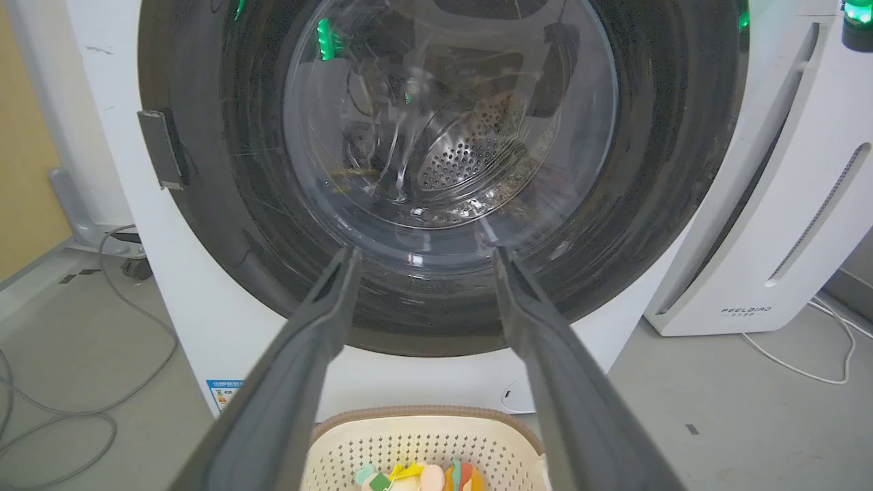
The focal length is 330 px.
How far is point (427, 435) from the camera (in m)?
0.440
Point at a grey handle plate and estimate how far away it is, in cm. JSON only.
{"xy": [161, 149], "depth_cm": 24.9}
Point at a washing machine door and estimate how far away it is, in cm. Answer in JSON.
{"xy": [225, 205], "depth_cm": 28.7}
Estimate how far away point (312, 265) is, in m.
0.339
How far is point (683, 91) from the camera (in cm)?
26.7
